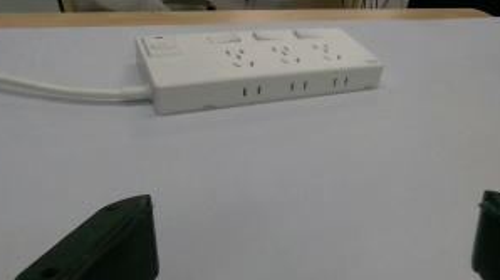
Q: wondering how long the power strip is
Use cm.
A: 21.3
